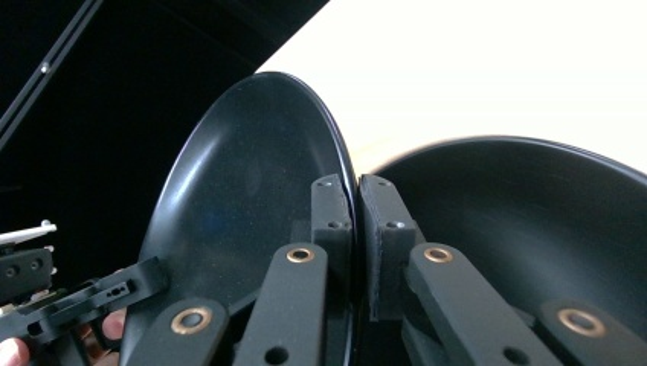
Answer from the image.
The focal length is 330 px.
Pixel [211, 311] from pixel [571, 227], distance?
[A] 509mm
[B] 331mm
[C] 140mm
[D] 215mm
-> C
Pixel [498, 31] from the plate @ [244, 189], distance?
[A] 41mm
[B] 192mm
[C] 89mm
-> B
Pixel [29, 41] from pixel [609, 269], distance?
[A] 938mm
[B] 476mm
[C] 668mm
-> A
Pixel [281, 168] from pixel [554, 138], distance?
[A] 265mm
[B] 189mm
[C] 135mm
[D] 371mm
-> C
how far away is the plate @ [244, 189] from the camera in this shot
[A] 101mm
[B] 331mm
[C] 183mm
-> C
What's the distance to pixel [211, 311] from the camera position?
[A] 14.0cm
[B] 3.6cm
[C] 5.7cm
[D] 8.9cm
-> C
